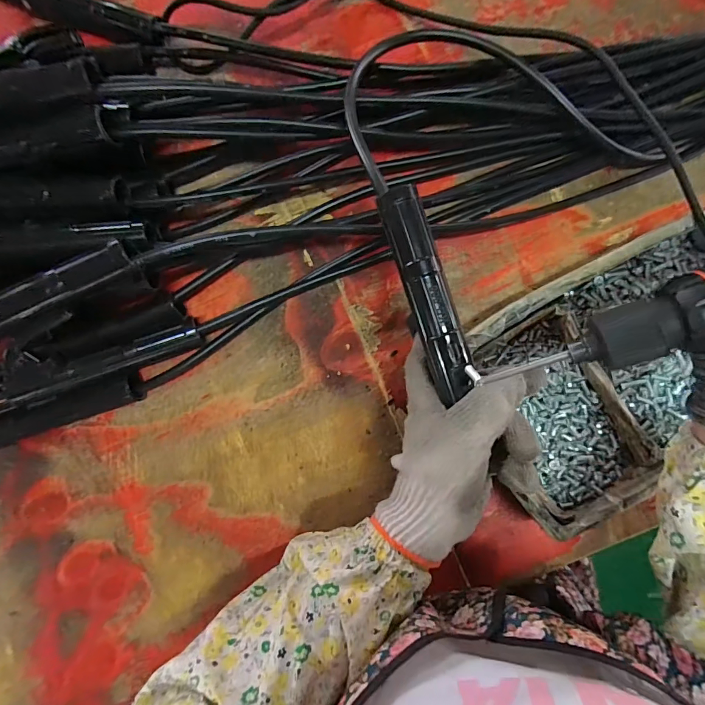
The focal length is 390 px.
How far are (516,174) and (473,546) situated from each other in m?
0.35

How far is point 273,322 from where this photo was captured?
376 mm

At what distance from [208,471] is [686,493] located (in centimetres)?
35.2

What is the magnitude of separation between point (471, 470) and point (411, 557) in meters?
0.07

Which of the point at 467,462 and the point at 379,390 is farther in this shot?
the point at 379,390

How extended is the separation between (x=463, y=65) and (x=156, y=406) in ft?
1.42

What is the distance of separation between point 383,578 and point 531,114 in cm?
41.8

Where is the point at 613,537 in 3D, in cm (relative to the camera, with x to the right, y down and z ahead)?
(23.2, 16.4, 33.9)

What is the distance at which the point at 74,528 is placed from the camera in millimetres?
365

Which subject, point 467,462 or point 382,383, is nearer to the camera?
point 467,462

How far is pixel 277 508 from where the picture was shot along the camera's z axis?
35.7 cm

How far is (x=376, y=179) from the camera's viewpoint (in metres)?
0.28

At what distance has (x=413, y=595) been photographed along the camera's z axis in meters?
0.26

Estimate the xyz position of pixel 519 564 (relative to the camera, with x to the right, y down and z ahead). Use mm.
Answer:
(148, 188, 340)

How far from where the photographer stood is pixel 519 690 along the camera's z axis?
0.577 feet

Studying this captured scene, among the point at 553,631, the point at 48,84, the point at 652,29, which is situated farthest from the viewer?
the point at 652,29

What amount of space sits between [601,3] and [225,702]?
0.66 metres

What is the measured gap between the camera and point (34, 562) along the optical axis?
1.192ft

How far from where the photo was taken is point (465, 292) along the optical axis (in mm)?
370

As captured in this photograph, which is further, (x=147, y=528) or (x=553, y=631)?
(x=147, y=528)

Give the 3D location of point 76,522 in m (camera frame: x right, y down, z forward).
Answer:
(-0.250, 0.155, 0.365)

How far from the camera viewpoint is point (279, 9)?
1.230ft

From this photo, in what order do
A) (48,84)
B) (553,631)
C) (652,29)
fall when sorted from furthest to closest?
(652,29) → (48,84) → (553,631)
